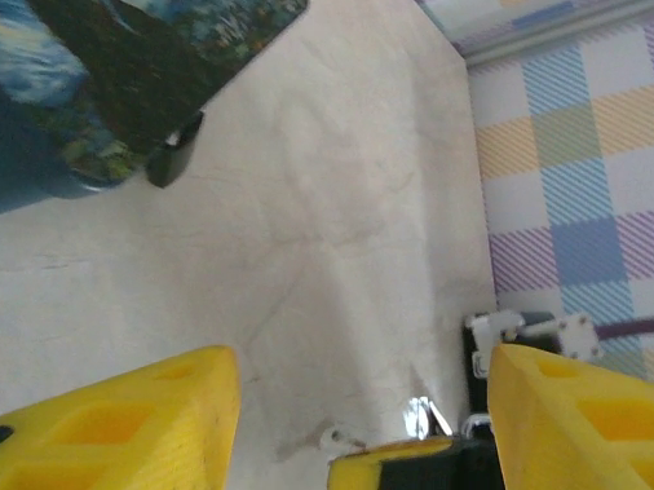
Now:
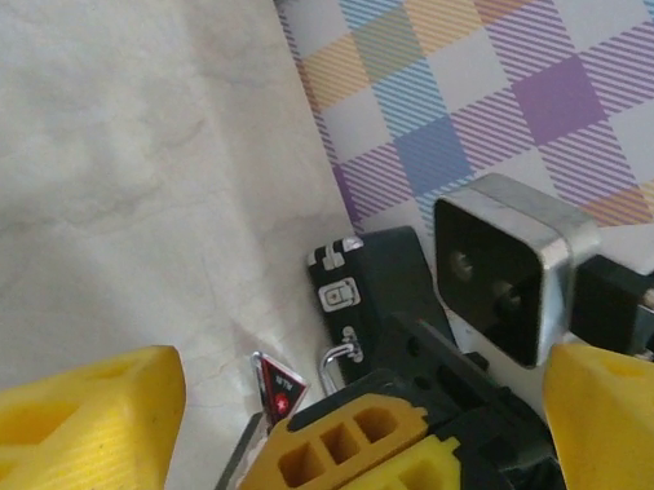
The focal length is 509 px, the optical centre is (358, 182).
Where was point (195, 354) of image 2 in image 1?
[386, 385]
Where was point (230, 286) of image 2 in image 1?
[413, 330]
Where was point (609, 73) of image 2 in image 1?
out of view
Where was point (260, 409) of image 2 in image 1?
hidden
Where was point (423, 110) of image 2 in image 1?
[588, 206]
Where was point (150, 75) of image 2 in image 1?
[387, 125]
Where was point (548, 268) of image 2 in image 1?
out of view
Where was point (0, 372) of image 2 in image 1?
[280, 358]
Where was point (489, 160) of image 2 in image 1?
[647, 272]
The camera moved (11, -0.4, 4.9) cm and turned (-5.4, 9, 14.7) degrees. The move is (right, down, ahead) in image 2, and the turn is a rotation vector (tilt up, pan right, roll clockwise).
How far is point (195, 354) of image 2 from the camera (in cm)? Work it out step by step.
Match in image 1: (386, 385)
Lens distortion: small
With the camera's turn undone = (386, 385) rotated by (5.4, -9, -14.7) degrees = (350, 328)
Shift in x = 350 - 195 = 155 px
Pixels from centre = 350 - 358 = -8 px
Depth = (focal length * move right - pixels from centre * move ahead) / shift = (509 * 11 - (-8) * 4.9) / 155 = (5599 - (-39.2)) / 155 = 5638.2 / 155 = 36.4 cm
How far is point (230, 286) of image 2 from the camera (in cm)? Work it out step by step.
Match in image 1: (413, 330)
Lens distortion: small
With the camera's turn undone = (413, 330) rotated by (5.4, -9, -14.7) degrees = (362, 270)
Shift in x = 362 - 230 = 132 px
Pixels from centre = 362 - 358 = 4 px
Depth = (focal length * move right - pixels from centre * move ahead) / shift = (509 * 11 - 4 * 4.9) / 132 = (5599 - 19.6) / 132 = 5579.4 / 132 = 42.3 cm
